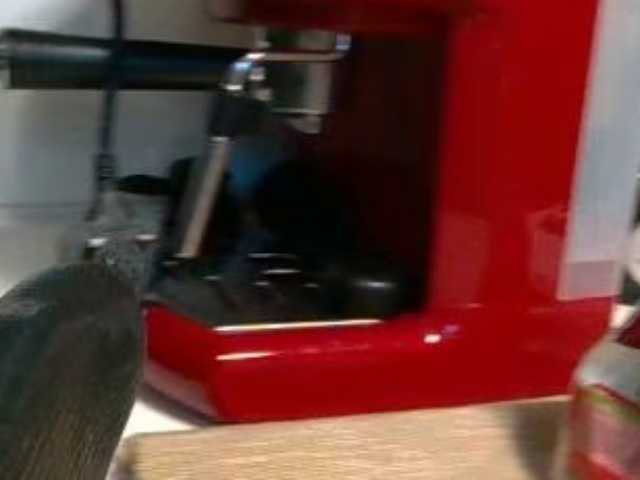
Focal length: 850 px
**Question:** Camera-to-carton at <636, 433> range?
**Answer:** It's 0.300 meters away.

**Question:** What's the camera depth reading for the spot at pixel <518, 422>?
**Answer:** It's roughly 0.376 meters from the lens.

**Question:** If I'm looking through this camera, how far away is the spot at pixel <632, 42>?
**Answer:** Maybe 0.388 meters.

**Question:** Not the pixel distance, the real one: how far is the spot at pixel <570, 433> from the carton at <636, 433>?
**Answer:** Straight line: 0.029 meters.

